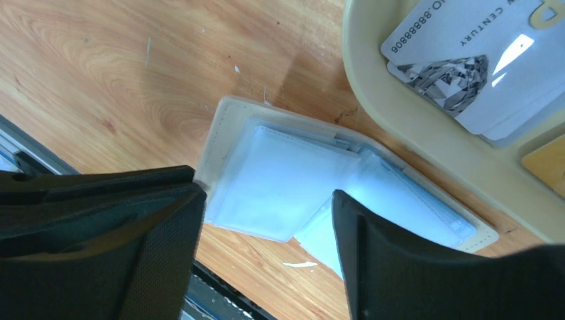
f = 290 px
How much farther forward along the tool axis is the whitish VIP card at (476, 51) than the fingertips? About 0.013m along the axis.
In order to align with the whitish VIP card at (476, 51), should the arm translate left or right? It's right for the whitish VIP card at (476, 51).
